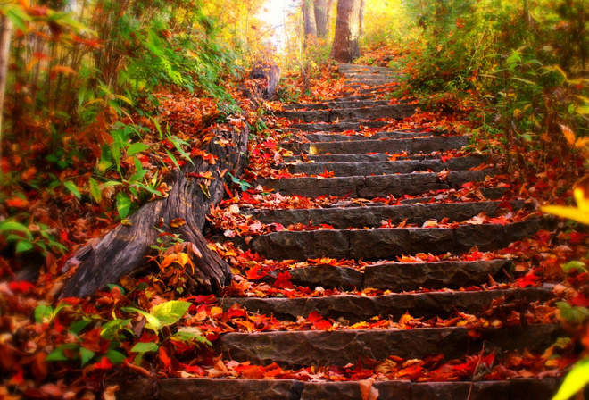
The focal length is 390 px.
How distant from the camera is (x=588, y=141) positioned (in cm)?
229

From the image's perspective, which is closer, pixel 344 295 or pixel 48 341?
pixel 48 341

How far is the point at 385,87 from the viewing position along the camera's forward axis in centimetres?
830

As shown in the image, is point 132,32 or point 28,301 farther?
point 132,32

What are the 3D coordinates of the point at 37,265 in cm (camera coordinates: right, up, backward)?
(-144, -37, -217)

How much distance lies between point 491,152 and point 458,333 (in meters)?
2.83

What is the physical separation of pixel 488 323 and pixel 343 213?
5.68ft

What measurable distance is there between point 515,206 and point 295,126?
3.76m

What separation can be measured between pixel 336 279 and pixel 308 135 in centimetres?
346

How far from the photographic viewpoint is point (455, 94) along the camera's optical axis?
5852mm

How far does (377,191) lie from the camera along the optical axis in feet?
14.1

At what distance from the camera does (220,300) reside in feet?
8.48

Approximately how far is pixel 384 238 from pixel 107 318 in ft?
6.91

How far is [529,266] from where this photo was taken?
2.62 meters

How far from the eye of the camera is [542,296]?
2312mm

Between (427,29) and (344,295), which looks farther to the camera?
(427,29)

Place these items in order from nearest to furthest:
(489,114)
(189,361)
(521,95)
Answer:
(189,361) → (521,95) → (489,114)

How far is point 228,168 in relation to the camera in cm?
408

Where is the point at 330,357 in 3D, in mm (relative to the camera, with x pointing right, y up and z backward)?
(203, -883, -2176)

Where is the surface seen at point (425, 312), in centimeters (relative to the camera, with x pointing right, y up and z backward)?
(83, -72, -247)

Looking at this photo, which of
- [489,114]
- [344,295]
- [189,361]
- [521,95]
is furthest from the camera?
[489,114]

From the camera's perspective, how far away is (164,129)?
3920mm

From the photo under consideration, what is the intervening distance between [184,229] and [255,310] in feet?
2.45
